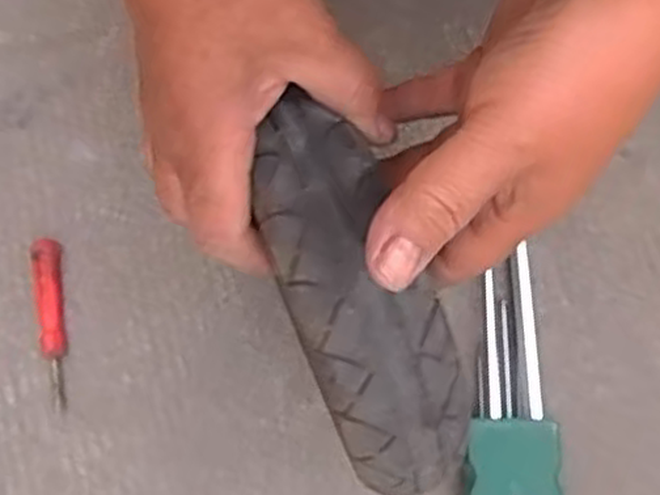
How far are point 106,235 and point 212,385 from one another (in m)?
0.105

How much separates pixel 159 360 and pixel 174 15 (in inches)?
9.37

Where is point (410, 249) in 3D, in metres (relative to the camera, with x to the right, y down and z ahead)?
(0.023, 0.000, 0.240)

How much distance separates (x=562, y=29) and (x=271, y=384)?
287 mm

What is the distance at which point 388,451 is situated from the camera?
307mm

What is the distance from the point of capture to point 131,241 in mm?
482

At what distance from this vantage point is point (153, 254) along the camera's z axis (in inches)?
18.96

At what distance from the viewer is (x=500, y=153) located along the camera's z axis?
9.35 inches

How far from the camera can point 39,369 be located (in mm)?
472

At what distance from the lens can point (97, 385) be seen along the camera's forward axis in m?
0.471

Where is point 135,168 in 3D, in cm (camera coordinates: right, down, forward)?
(-11.3, -4.8, 49.0)

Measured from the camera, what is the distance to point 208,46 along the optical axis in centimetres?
28.3

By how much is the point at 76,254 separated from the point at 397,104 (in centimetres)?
23.1

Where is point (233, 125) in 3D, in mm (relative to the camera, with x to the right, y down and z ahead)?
(-33, -43, 291)

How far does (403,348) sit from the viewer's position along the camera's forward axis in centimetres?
29.0

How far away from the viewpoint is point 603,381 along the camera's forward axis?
0.479 metres
